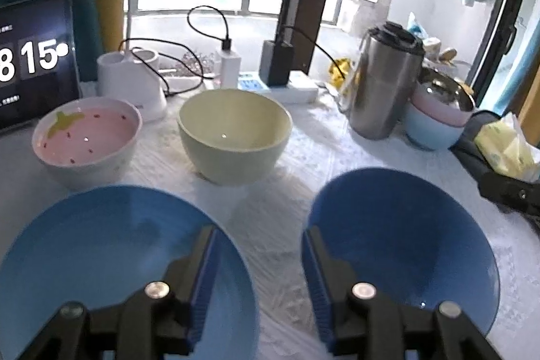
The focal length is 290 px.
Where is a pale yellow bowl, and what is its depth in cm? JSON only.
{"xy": [233, 132], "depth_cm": 35.2}
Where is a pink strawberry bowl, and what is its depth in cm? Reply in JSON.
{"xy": [88, 137], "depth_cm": 30.2}
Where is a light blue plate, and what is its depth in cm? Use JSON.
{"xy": [92, 247], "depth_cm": 20.9}
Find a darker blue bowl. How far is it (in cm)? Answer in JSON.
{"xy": [412, 237], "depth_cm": 24.0}
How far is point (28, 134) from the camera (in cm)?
30.4
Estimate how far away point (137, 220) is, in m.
0.225
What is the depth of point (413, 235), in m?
0.239
